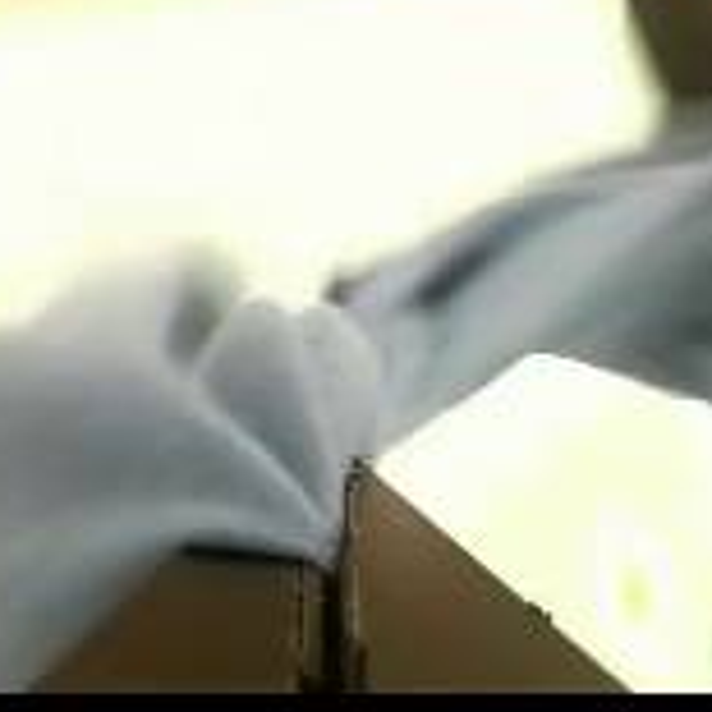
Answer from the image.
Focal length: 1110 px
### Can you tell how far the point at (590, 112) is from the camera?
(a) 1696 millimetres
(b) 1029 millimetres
(b) 1029 millimetres

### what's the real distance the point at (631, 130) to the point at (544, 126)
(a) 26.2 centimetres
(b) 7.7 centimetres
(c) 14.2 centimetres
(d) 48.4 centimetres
(c) 14.2 centimetres

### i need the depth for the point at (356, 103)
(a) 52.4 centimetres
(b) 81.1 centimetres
(b) 81.1 centimetres

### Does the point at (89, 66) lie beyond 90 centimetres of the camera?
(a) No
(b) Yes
(a) No

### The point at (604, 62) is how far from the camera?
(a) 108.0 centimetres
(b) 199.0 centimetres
(a) 108.0 centimetres

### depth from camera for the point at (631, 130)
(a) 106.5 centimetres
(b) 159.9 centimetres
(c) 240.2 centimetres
(a) 106.5 centimetres

